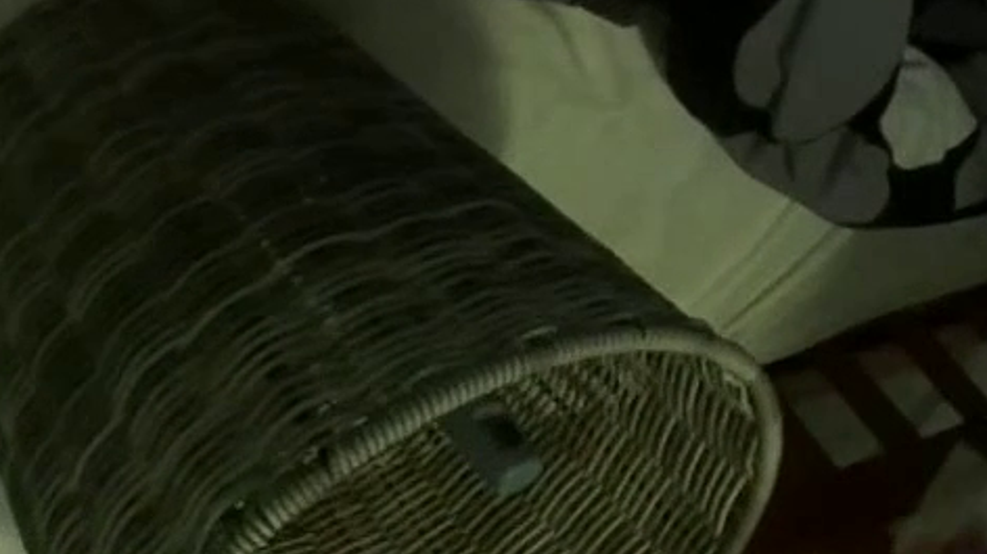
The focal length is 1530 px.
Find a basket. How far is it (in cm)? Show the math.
Location: (228, 231)
Edges: (0, 482), (642, 279)
Apparent size = sqrt((642 - 0)**2 + (482 - 279)**2) = 673 px
True size ~ 21.1 cm
Distance = focal length * true size / apparent size = 1530 * 21.1 / 673 = 48.0 cm
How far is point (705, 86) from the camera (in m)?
0.717
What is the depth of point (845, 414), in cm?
126.5
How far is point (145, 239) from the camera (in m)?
0.475
